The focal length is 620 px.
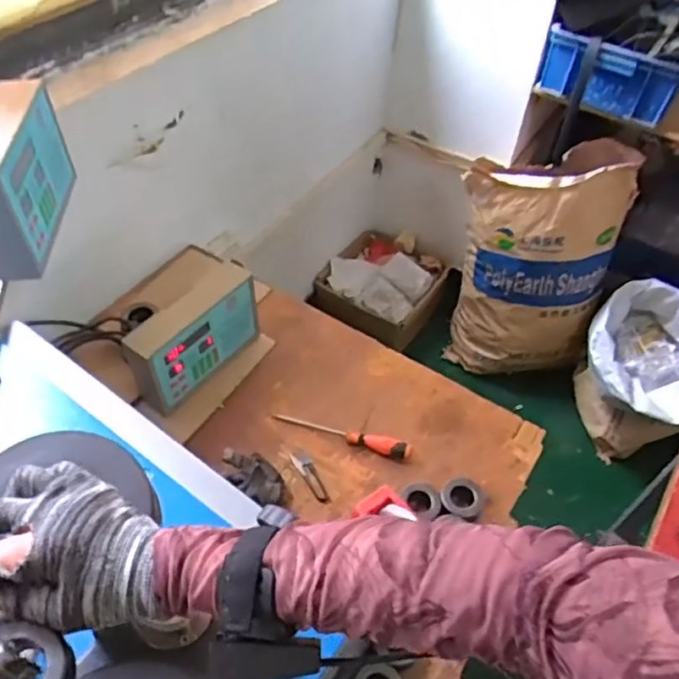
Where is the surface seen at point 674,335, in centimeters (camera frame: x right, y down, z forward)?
(83.9, -1.0, 157.4)

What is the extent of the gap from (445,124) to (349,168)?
281mm

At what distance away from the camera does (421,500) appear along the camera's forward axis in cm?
89.6

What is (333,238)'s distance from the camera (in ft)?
6.012

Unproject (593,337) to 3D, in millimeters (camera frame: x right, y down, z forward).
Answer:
(654, -5, 1612)

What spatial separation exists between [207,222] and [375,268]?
0.628 metres

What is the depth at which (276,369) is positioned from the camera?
3.483ft

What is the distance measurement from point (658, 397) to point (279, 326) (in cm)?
95.8

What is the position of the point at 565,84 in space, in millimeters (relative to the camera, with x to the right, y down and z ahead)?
(501, -565, 1386)

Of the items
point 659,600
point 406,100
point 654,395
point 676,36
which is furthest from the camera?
point 406,100

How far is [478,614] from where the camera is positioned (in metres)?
0.321

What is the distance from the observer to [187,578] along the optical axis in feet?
1.229

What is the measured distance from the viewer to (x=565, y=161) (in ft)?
4.813

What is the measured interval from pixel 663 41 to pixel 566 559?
1350 mm

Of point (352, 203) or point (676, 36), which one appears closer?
point (676, 36)

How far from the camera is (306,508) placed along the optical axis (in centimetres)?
91.7

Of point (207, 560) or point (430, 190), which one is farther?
point (430, 190)

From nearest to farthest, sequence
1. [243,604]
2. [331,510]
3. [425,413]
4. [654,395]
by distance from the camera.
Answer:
[243,604] → [331,510] → [425,413] → [654,395]

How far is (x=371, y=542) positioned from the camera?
1.165ft

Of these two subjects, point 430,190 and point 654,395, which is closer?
point 654,395

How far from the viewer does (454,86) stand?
1.595 meters

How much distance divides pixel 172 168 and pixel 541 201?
2.691ft

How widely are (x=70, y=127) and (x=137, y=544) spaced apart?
74.4 centimetres
